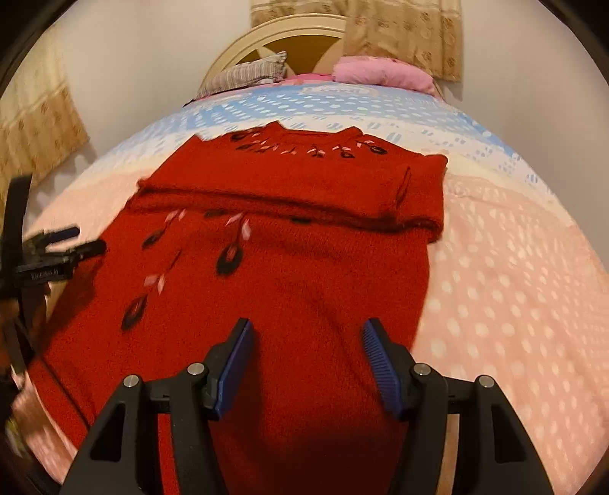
[request] what is distance of the pink pillow near (381, 72) to the camera
(1) 1599 mm
(2) 867 mm
[reply] (2) 867 mm
[request] Judging from the image, how far is pixel (153, 234) from the pink pillow near (381, 72)?
(1) 851 mm
(2) 1278 mm
(3) 1919 mm
[reply] (2) 1278 mm
[request] Guess how far the red knit sweater near (305, 274) is from the lens.
(1) 147 mm
(2) 92 mm
(3) 234 mm
[reply] (1) 147 mm
